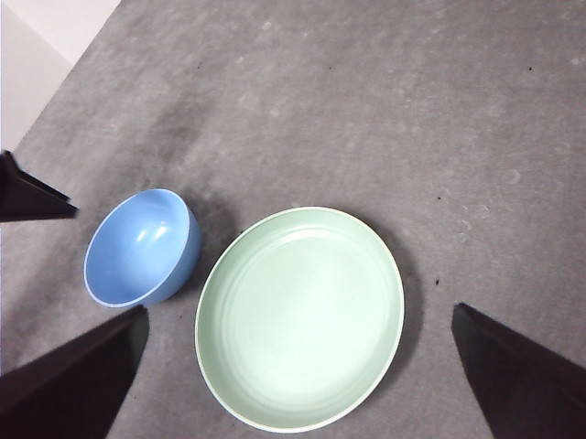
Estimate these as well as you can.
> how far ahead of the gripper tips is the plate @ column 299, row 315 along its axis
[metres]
0.221 m
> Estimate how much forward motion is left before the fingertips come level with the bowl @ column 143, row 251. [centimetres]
33.7 cm
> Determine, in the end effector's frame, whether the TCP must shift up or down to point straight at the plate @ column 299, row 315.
down
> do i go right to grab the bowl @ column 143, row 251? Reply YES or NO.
NO
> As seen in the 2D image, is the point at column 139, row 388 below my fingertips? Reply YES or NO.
YES
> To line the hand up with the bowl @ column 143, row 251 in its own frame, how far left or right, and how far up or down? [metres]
left 0.185 m, then down 0.140 m
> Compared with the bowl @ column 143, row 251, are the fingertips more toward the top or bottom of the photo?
bottom
